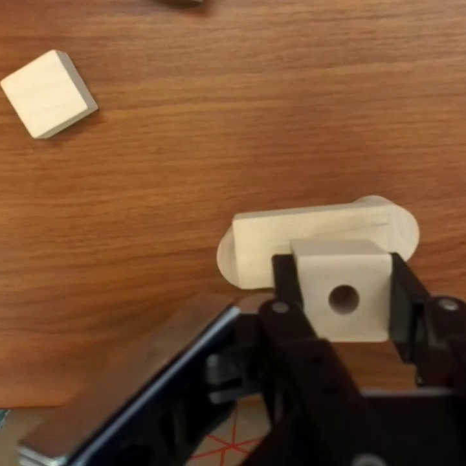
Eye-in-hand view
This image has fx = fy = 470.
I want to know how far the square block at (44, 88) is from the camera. 21.6 cm
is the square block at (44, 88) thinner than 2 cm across no
